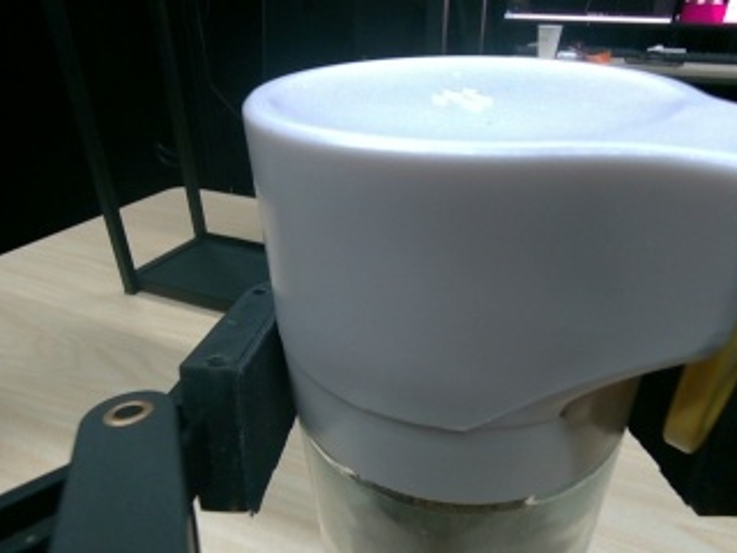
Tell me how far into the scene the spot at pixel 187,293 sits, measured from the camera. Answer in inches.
15.3 inches or so.
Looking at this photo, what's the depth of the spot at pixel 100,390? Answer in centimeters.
It's about 30.2 centimeters away.
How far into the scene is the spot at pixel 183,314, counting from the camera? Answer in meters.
Close to 0.377 meters.
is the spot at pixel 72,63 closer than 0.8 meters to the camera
yes
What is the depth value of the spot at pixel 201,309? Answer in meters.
About 0.382 meters from the camera.
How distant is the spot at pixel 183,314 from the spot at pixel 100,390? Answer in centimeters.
Straight line: 8.7 centimeters.
